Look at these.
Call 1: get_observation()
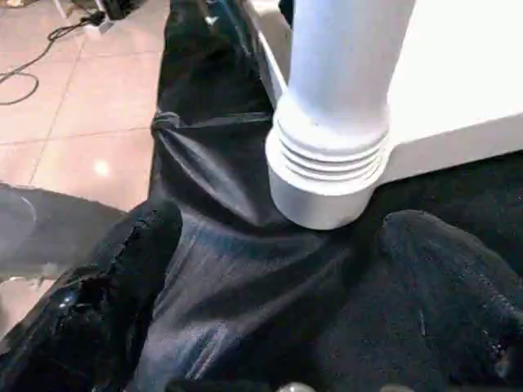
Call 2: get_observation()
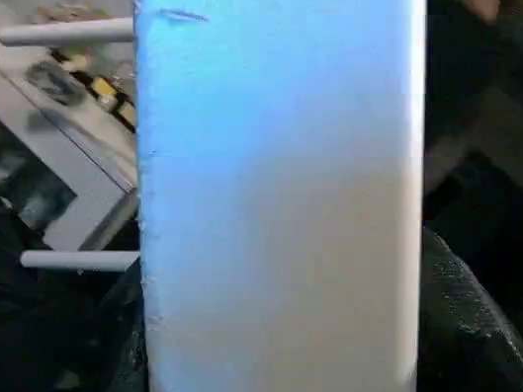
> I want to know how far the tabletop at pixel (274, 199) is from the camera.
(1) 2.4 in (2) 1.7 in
(1)
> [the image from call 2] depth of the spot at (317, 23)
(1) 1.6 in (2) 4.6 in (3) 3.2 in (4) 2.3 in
(4)
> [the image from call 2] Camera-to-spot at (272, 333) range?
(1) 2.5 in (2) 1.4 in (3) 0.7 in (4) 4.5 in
(1)
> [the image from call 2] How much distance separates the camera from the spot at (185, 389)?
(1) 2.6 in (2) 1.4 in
(1)
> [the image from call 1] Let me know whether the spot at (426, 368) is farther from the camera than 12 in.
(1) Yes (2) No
(2)
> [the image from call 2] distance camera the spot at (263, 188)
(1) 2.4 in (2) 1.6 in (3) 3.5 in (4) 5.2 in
(1)
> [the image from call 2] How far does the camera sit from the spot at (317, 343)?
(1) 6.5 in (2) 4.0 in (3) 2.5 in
(3)
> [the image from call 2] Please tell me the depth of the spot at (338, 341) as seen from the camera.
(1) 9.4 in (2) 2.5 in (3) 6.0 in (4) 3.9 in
(2)
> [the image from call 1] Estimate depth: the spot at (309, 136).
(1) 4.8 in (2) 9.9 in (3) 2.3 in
(1)
